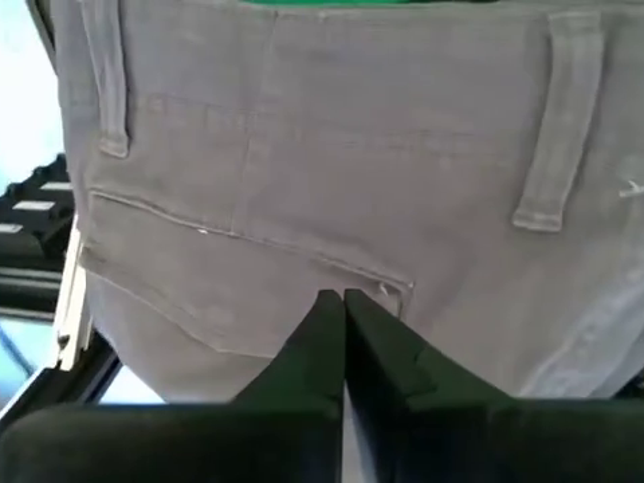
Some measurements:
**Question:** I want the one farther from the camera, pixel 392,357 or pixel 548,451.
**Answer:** pixel 392,357

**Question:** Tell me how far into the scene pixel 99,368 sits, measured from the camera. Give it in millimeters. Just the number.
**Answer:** 280

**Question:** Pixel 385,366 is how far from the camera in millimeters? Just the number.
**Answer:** 70

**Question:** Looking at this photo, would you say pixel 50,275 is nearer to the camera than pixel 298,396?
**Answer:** No

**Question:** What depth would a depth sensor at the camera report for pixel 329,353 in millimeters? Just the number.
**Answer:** 71

